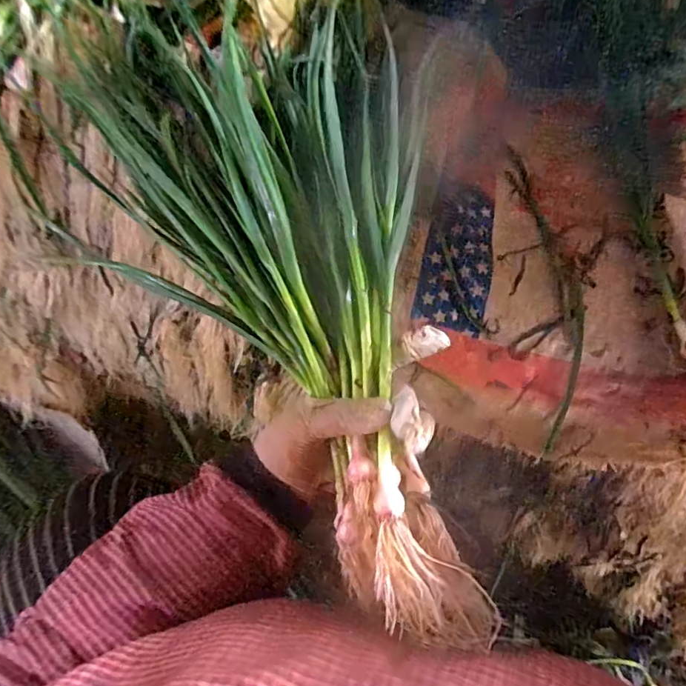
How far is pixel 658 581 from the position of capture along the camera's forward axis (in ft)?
2.012

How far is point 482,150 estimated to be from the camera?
540 mm

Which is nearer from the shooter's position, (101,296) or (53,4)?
(53,4)

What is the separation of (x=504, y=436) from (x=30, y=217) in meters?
0.533

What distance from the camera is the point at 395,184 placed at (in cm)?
39.1

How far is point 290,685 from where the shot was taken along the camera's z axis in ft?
0.759

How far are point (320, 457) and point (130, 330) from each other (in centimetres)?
45.9

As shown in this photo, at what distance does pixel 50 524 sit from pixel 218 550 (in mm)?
697

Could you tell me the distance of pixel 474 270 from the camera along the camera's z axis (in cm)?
48.3

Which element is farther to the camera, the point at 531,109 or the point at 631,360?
the point at 531,109

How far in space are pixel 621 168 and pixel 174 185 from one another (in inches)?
18.64

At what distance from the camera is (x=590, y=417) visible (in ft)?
1.519

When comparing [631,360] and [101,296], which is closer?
[631,360]

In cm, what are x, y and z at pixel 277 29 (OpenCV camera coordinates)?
(-6.1, -29.8, 48.4)

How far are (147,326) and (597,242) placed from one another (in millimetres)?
544

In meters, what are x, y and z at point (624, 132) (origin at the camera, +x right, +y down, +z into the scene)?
(0.331, -0.247, 0.578)

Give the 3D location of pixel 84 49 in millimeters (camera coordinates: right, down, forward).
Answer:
(-234, -267, 469)

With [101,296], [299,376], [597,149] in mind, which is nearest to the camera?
[299,376]

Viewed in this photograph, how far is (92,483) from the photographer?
882 mm

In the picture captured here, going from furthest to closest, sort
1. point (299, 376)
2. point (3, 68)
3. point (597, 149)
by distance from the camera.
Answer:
point (597, 149) > point (3, 68) > point (299, 376)

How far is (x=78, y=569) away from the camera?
33.1 cm

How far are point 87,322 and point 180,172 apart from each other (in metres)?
0.412

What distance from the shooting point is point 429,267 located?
1.609 feet
